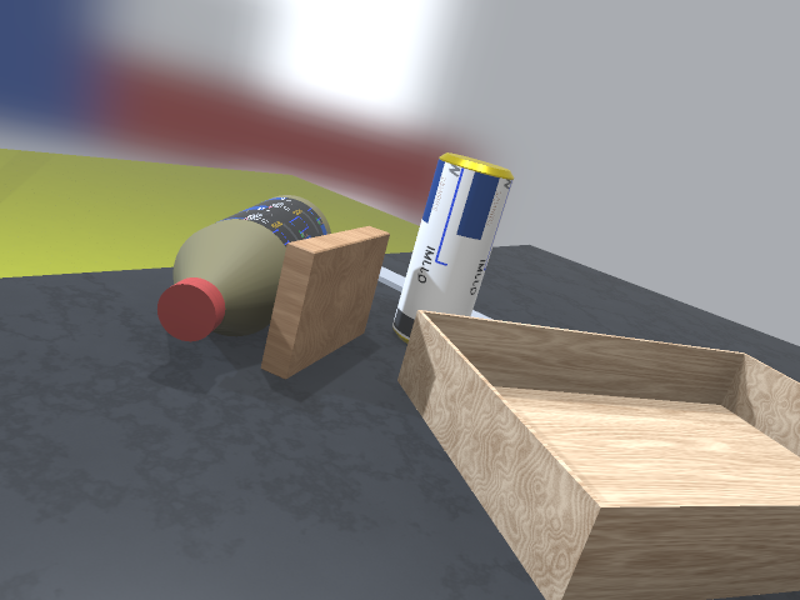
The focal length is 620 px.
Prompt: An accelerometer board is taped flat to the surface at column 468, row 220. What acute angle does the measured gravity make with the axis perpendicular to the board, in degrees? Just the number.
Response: 90

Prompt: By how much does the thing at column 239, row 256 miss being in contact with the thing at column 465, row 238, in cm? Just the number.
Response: 6

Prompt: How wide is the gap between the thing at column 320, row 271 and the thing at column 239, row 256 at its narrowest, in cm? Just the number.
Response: 1

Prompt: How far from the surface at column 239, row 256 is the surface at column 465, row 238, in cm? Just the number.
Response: 15

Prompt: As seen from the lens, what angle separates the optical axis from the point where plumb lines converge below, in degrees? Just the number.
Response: 73

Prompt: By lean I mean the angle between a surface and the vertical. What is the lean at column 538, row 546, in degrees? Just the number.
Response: 0

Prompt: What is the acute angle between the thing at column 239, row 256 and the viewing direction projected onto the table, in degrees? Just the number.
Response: 0

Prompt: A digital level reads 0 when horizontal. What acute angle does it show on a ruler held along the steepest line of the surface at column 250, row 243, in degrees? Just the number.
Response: 33

